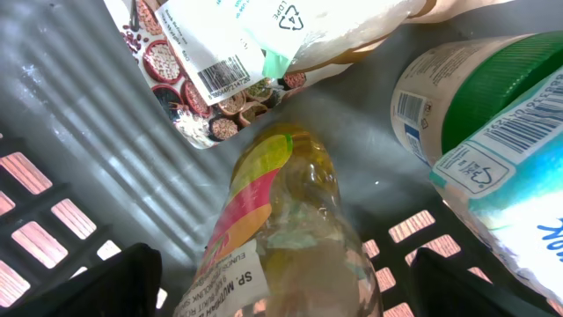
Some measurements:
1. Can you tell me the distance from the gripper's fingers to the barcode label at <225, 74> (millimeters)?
89mm
